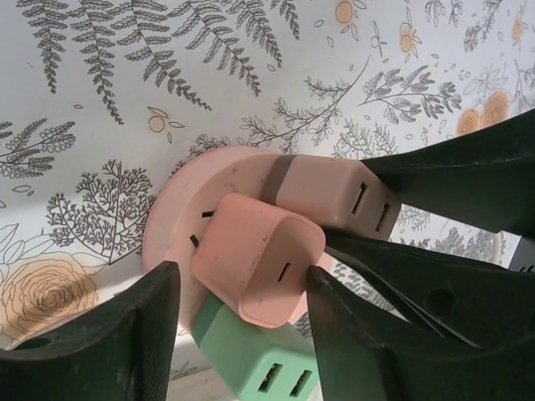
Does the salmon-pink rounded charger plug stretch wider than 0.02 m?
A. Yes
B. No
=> A. Yes
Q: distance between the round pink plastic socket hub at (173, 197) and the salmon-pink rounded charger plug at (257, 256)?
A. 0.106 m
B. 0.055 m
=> B. 0.055 m
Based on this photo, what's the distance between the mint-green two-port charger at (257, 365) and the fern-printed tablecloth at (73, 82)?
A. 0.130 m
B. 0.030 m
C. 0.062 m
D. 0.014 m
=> A. 0.130 m
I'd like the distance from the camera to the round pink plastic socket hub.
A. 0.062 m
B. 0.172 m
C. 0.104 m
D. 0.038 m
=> B. 0.172 m
